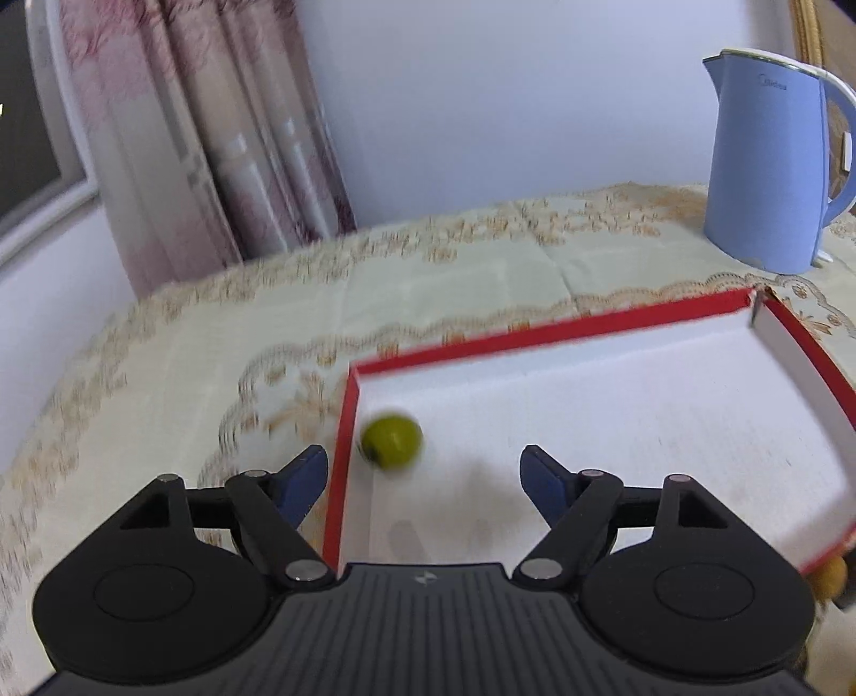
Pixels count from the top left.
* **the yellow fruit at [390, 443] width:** 3.4cm.
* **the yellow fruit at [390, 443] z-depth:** 21.4cm.
